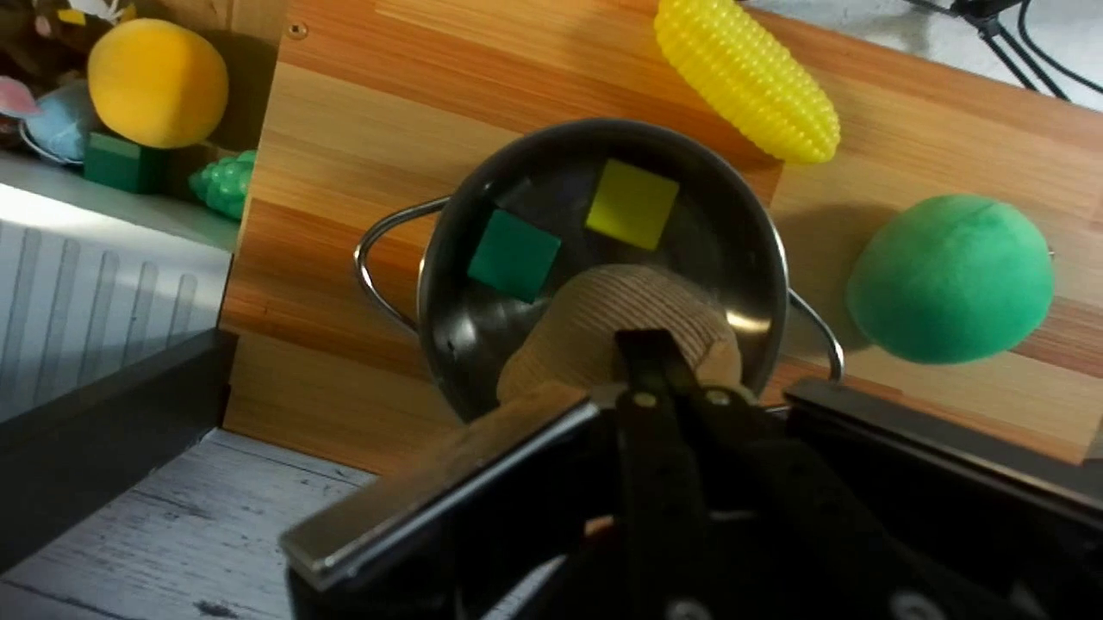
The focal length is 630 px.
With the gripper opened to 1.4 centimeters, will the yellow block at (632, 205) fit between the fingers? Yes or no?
no
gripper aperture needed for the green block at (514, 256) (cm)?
roughly 2.7 centimeters
